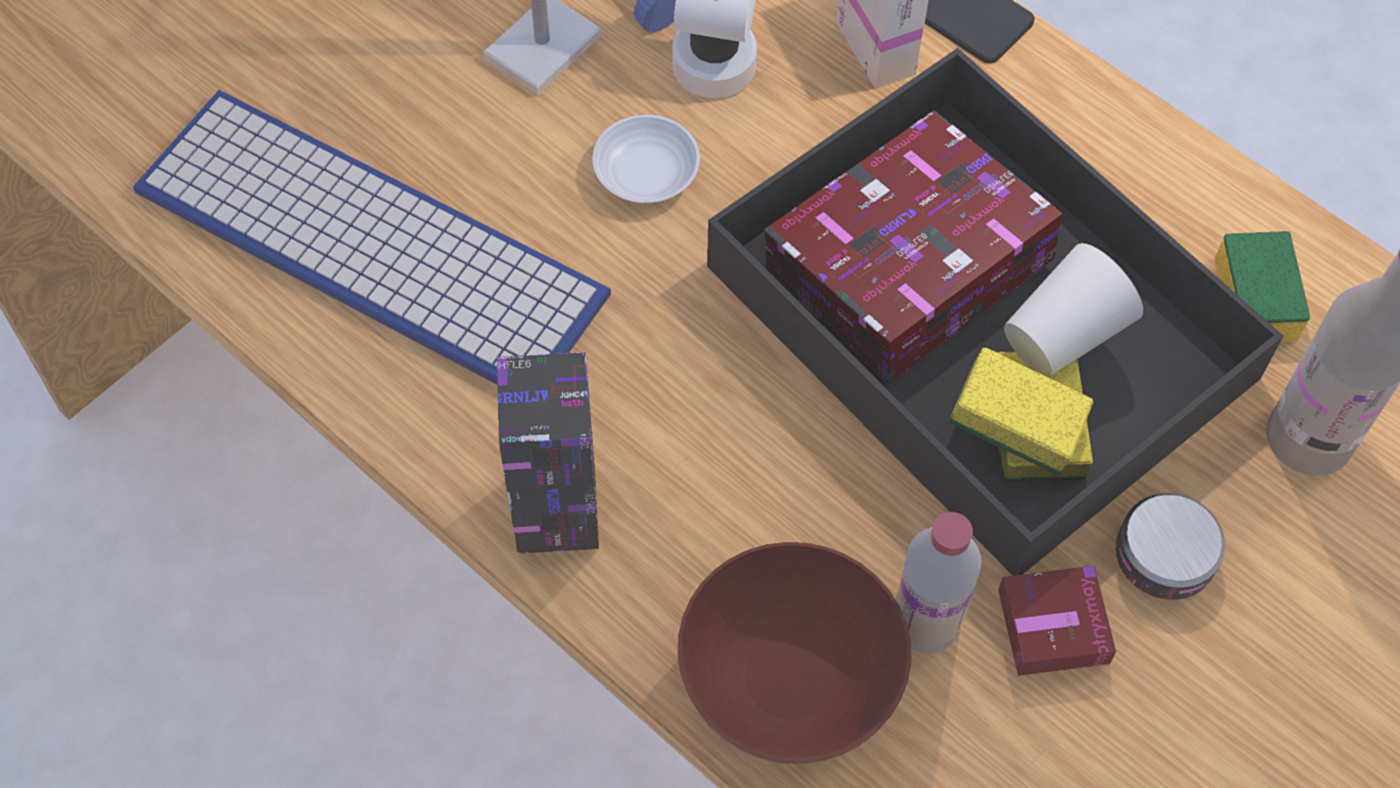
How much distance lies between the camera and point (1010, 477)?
1.664 m

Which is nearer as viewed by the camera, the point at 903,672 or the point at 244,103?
the point at 903,672

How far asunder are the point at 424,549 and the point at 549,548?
98.4 centimetres

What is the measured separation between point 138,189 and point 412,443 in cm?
36.9

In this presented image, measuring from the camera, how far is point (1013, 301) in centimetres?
175.9

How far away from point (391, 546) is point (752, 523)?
1.039 meters

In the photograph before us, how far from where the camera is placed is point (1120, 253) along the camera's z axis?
1.779 meters

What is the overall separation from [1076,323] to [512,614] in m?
1.114

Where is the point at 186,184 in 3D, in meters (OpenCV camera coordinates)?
(-0.469, -0.191, 1.794)

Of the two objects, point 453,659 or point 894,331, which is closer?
point 894,331

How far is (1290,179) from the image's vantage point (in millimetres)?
2887

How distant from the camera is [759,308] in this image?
1735 millimetres

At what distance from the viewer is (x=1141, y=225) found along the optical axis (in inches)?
67.93

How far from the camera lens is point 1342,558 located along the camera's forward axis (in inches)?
64.70

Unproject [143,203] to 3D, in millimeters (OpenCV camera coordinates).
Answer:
(-511, -175, 1804)

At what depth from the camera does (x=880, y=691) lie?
155.5cm

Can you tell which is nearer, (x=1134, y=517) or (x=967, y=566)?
(x=967, y=566)
